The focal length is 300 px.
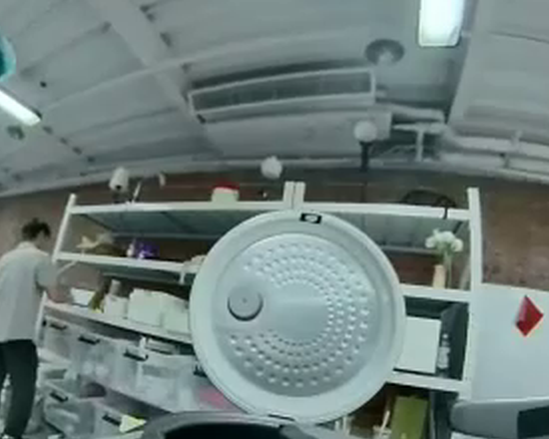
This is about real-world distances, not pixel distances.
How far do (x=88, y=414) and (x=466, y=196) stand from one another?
3.035 metres

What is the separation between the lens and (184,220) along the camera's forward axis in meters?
2.140

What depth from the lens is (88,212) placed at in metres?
2.184

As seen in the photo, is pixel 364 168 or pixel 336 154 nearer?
pixel 364 168

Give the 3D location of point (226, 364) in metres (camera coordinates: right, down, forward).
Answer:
(-0.053, 0.169, 0.323)

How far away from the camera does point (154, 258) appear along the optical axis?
2.111 meters

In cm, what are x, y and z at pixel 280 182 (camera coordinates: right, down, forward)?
(5.2, -30.8, 256.2)

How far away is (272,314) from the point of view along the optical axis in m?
0.358

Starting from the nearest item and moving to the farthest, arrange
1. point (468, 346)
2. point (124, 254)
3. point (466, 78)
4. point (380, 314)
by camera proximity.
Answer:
point (380, 314), point (468, 346), point (466, 78), point (124, 254)

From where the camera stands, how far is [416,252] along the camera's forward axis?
206.1 centimetres

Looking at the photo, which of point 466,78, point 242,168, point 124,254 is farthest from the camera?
point 242,168

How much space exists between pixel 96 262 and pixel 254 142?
152.1 cm

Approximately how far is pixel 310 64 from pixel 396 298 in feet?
6.743

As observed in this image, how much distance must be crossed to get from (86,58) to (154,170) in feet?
4.052

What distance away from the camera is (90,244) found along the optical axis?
7.028ft

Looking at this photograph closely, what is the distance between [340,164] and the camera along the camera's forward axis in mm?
2425

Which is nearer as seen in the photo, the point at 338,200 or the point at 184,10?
the point at 184,10

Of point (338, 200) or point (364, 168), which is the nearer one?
point (364, 168)

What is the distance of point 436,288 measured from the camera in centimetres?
139.1

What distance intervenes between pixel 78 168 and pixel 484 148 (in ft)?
14.096

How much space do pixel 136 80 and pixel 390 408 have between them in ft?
9.541

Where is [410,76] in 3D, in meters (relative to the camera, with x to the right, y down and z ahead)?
(0.928, -0.981, 2.002)

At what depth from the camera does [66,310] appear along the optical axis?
6.071 feet
